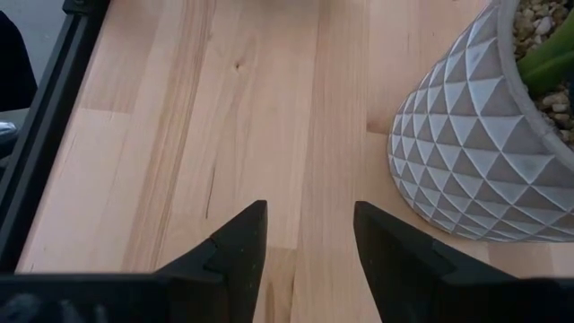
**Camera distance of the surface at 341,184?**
21.9cm

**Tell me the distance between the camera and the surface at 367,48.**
25.2cm

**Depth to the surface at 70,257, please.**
19.8cm

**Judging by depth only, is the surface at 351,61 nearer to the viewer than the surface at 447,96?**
no

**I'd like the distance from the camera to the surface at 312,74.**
24.3cm

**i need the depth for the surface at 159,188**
21.3cm

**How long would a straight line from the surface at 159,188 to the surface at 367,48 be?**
20.5cm

